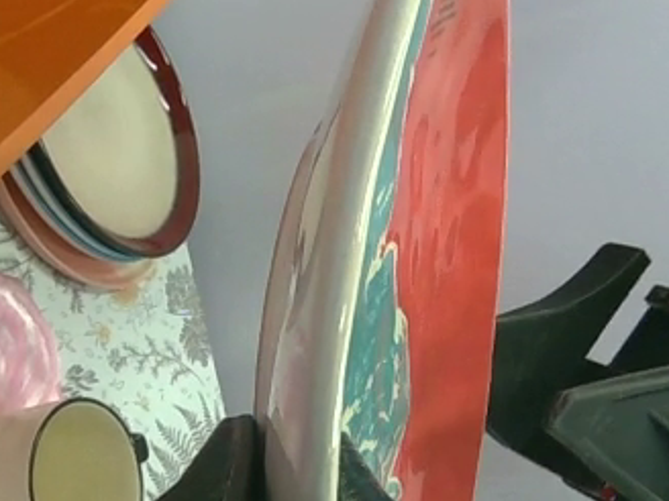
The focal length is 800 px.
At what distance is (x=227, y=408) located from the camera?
72.3 cm

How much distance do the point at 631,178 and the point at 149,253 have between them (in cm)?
37.0

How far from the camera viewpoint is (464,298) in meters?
0.27

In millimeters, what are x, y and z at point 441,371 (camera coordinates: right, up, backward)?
(35, -41, -265)

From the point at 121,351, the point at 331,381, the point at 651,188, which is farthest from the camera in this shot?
the point at 651,188

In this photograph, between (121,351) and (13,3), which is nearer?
(13,3)

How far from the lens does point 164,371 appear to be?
630mm

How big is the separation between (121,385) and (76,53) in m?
0.29

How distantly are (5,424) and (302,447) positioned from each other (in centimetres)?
32.1

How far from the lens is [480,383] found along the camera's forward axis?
279 millimetres

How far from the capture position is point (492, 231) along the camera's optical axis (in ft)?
0.91

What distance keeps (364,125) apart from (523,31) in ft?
1.91

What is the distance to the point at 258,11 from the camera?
2.407ft

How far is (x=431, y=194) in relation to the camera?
0.23 metres

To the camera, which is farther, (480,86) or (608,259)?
(608,259)

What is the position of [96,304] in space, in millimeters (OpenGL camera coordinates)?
(-171, -39, -568)

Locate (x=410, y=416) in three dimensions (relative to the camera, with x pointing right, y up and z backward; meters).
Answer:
(0.024, -0.052, -0.246)

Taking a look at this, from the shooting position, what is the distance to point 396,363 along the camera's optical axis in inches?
8.53

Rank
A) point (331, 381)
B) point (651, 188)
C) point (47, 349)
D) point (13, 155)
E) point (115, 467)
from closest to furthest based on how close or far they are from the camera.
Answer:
point (331, 381) → point (13, 155) → point (115, 467) → point (47, 349) → point (651, 188)

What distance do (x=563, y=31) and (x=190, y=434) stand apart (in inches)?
17.21

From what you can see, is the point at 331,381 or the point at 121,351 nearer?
the point at 331,381

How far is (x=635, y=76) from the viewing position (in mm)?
637

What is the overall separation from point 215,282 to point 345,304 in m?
0.65
